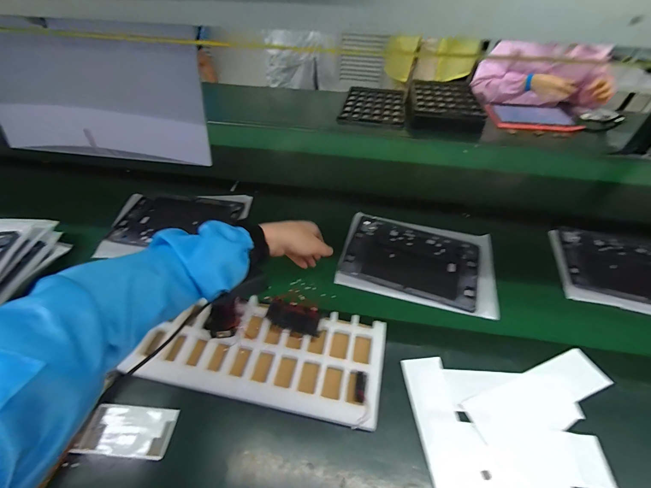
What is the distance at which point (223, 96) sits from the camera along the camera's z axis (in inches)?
57.10

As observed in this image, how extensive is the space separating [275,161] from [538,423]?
2.665 feet

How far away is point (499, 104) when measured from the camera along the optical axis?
45.79 inches

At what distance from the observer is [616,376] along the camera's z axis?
444 mm

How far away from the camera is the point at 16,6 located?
241 millimetres

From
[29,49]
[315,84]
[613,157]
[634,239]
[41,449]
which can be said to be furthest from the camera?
[315,84]

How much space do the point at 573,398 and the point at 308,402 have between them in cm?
37.6

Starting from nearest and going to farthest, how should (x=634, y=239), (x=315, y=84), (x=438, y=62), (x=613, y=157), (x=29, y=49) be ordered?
(x=29, y=49) → (x=634, y=239) → (x=613, y=157) → (x=315, y=84) → (x=438, y=62)

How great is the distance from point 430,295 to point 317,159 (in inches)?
22.05

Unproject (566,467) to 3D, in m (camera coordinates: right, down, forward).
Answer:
(0.300, 0.279, 0.376)

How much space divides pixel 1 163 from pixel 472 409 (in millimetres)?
1296

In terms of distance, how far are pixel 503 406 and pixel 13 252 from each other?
2.714 feet

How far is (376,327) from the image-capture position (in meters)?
0.473

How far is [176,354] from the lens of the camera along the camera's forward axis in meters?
0.450

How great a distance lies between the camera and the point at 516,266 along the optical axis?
0.660 meters

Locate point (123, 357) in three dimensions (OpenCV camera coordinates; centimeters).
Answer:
(-20.2, 11.4, 30.2)

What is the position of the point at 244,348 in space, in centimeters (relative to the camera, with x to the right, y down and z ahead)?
(-12.1, 15.7, 45.2)

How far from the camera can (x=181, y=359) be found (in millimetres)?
448

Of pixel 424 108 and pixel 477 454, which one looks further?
pixel 424 108

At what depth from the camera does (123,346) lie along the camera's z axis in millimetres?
296

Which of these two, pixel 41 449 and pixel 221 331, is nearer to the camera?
pixel 41 449

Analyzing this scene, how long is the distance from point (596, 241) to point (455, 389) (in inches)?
18.89

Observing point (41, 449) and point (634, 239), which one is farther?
point (634, 239)
